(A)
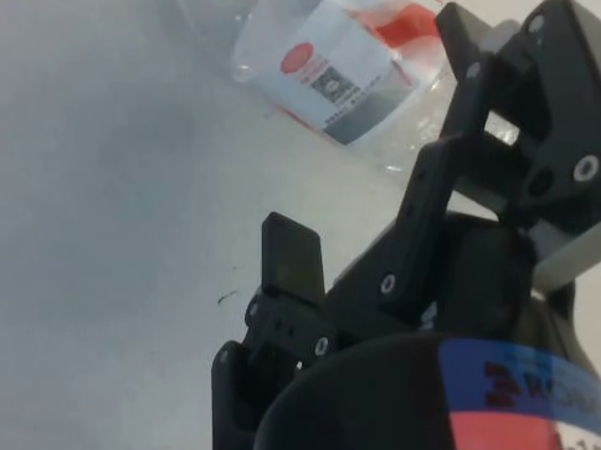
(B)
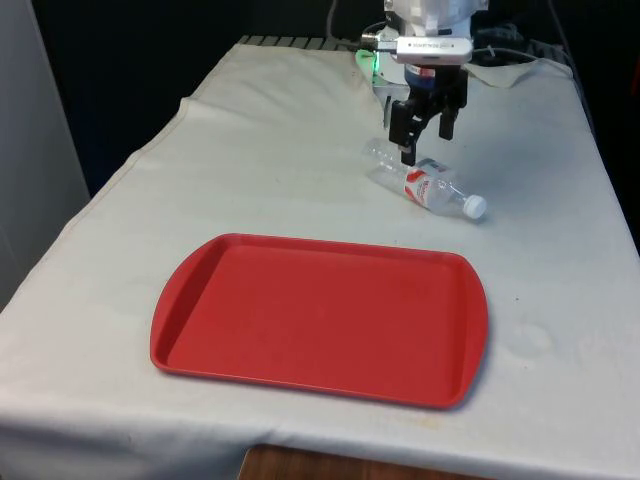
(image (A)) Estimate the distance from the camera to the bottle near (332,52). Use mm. 250 mm
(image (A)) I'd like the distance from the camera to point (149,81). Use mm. 329 mm
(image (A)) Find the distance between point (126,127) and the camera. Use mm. 345 mm
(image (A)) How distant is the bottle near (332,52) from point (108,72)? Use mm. 120 mm
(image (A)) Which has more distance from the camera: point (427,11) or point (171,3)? point (171,3)
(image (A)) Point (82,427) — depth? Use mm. 525 mm
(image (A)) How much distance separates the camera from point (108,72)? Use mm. 325 mm
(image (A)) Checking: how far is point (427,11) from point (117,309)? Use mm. 261 mm
